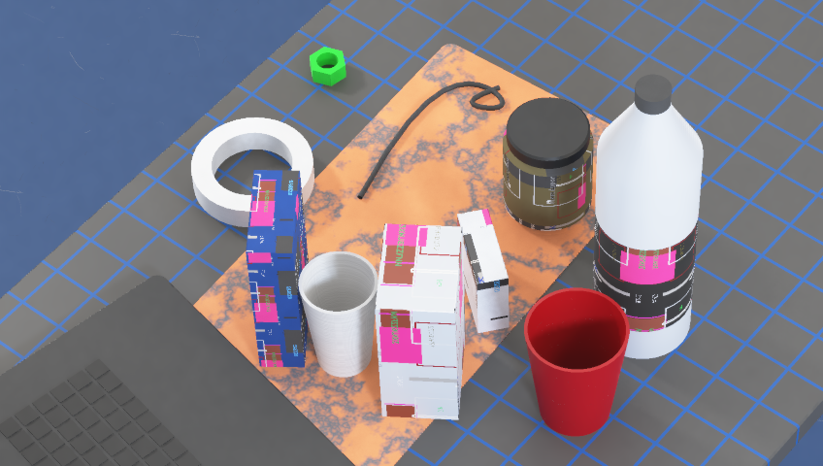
Taking depth into account, the bottle at column 648, row 217 and the jar at column 547, row 164 are 19 cm apart.
Between the nut at column 330, row 73 and the box at column 484, row 272, the distance is 33 cm.
The actual distance between the surface at column 140, row 410 and the surface at column 396, row 281 is close to 27 cm.
Between the surface at column 770, row 436 and the surface at column 0, row 289, the distance is 142 cm.
The picture puts the jar at column 547, row 164 at a depth of 252 cm.
The nut at column 330, row 73 lies at roughly 270 cm from the camera.
In the comparison between the box at column 484, row 272 and the surface at column 50, row 37, the closer to the camera is the box at column 484, row 272.
The z-distance from the camera to the bottle at column 648, row 217 is 235 cm.
